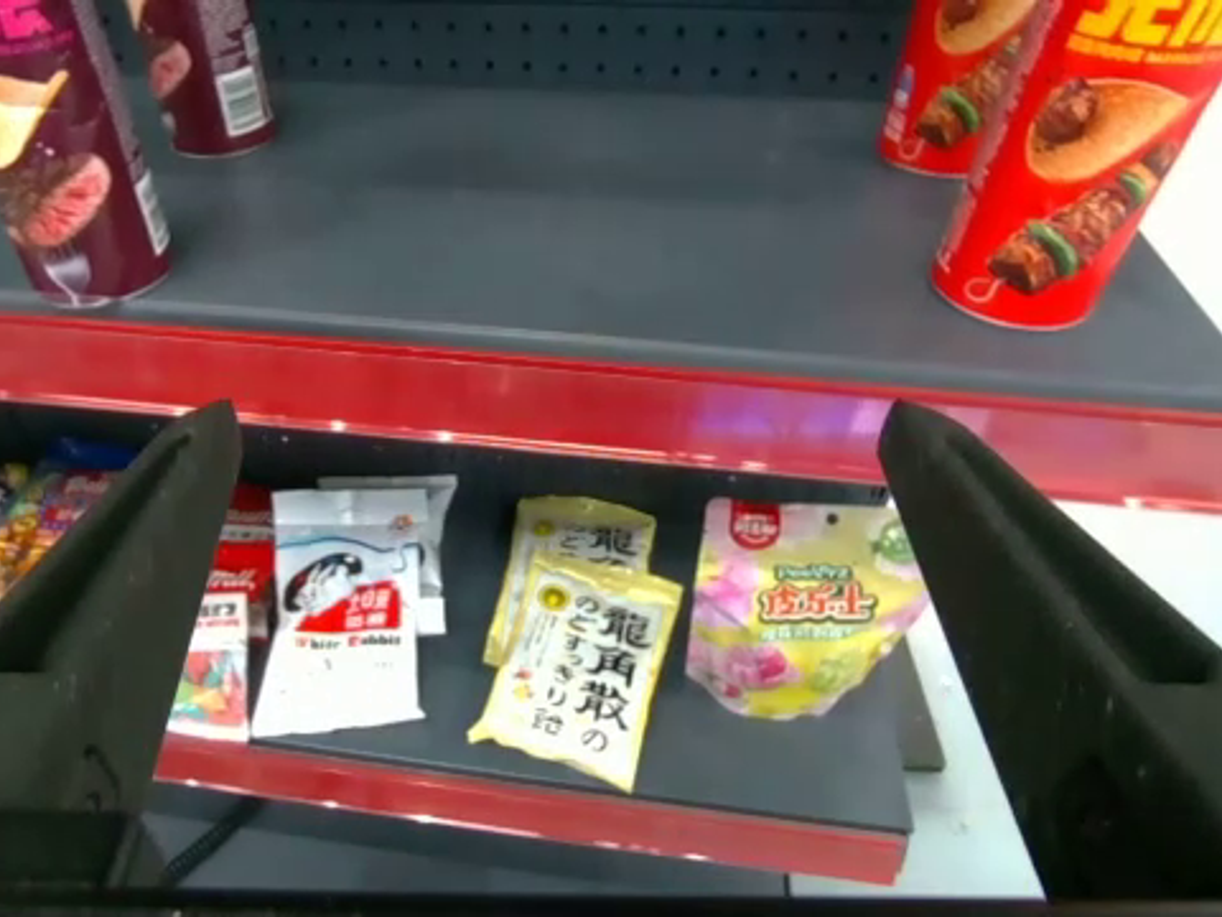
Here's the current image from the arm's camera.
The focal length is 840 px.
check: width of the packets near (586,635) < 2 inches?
no

